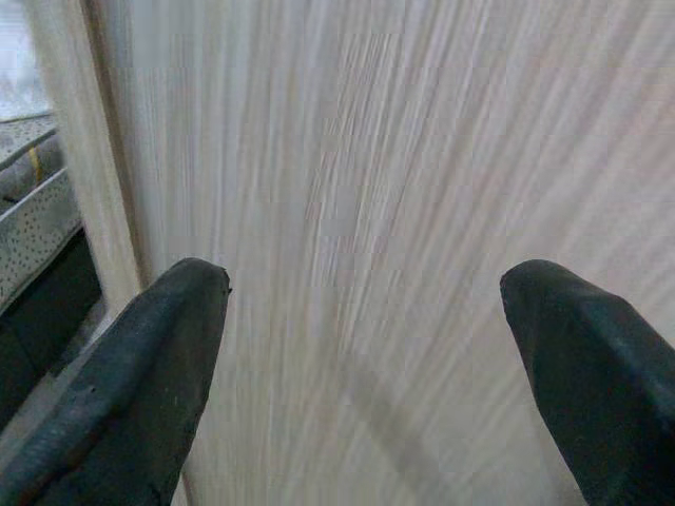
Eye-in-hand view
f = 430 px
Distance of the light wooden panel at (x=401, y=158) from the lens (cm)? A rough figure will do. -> I'd say 14 cm.
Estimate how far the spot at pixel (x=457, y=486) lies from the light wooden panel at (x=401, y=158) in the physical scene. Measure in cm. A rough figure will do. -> Just about 17 cm.
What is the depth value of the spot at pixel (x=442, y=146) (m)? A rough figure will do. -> Around 0.13 m.
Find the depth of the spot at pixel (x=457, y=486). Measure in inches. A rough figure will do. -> It's about 9 in away.
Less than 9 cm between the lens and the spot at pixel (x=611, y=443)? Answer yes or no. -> Yes.
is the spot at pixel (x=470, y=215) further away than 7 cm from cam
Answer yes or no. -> Yes.
